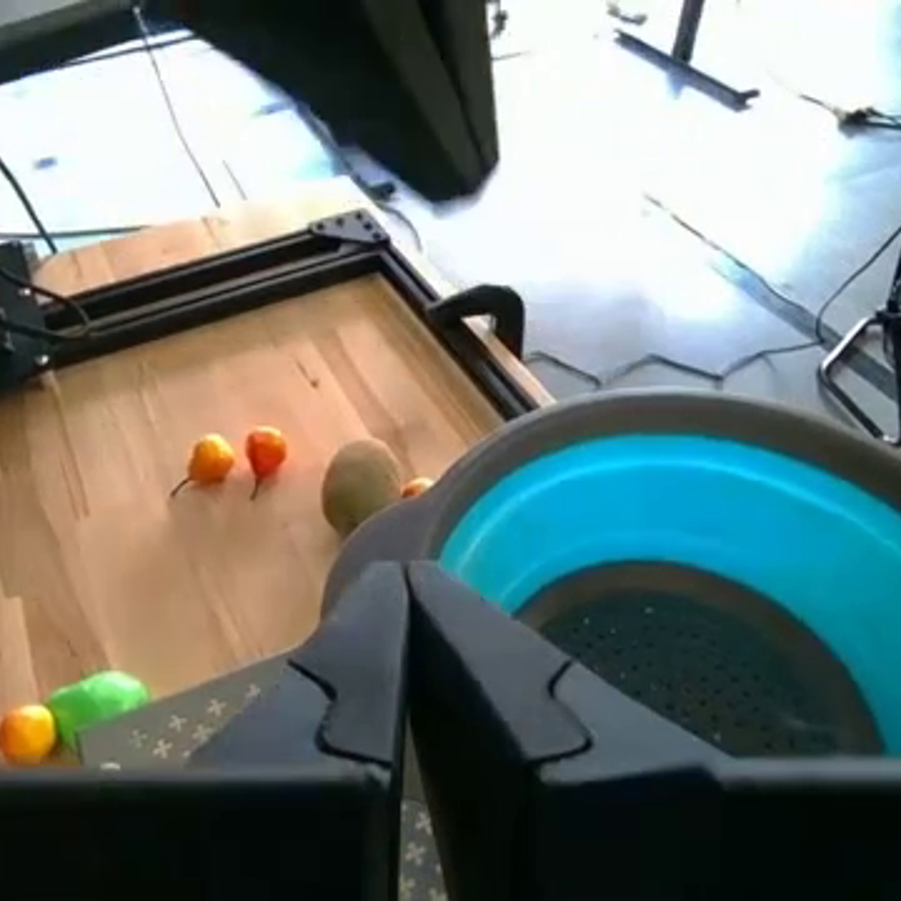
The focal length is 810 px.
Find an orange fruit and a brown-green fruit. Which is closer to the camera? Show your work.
Orange fruit: pixel (28, 734), depth ≈ 43.9 cm
Brown-green fruit: pixel (361, 484), depth ≈ 52.1 cm
Compare the depths: 43.9 < 52.1
Closer: orange fruit
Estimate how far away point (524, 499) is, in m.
0.308
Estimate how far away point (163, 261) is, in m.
0.790
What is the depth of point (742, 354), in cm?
193.6
